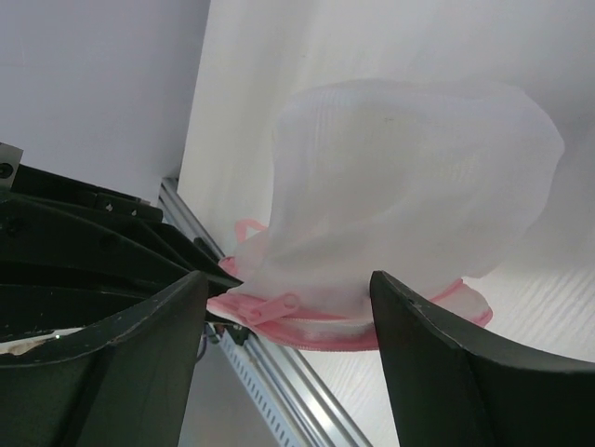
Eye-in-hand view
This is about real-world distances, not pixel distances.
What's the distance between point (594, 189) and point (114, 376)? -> ~25.3 centimetres.
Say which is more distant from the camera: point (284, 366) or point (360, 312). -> Point (284, 366).
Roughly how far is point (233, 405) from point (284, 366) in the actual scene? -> ~17.4 centimetres.
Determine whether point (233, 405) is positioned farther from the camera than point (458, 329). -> Yes.
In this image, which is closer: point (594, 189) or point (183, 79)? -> Point (594, 189).
